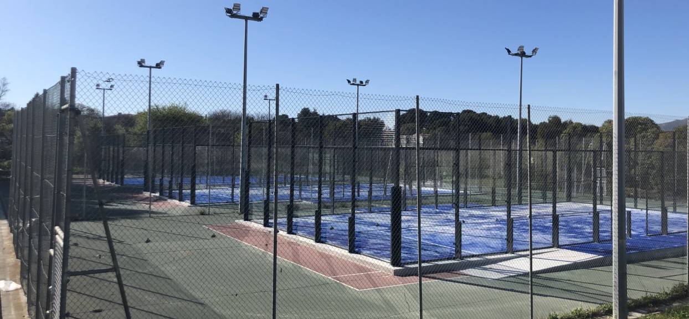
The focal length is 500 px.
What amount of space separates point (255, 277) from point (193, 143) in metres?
14.2

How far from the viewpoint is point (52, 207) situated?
196 inches

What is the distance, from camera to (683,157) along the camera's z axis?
630 inches

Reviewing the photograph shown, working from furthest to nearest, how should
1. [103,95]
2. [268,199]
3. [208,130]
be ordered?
[208,130] > [268,199] > [103,95]

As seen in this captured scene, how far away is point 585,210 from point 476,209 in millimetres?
4262

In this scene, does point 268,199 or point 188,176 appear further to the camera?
point 188,176

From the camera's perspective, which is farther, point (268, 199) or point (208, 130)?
point (208, 130)

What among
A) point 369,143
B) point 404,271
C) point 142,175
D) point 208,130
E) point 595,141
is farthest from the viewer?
point 142,175

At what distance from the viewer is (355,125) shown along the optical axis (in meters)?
13.3

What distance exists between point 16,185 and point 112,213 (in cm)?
655

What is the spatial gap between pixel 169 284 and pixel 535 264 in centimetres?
678

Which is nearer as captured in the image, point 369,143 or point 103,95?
point 103,95

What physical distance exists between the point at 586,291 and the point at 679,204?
45.6 ft

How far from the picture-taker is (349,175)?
21.9 metres

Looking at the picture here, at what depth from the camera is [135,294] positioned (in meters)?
7.48

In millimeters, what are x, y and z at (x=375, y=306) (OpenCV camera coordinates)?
(439, 2095, 7168)

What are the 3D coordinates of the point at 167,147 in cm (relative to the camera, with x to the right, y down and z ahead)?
(-912, -63, 2589)

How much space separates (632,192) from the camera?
22453 millimetres

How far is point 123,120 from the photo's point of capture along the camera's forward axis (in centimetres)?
682

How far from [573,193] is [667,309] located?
18.1 metres

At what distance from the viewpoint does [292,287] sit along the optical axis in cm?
817

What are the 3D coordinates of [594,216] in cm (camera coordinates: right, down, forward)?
(614, 140, 1234)

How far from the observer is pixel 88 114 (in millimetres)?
6141
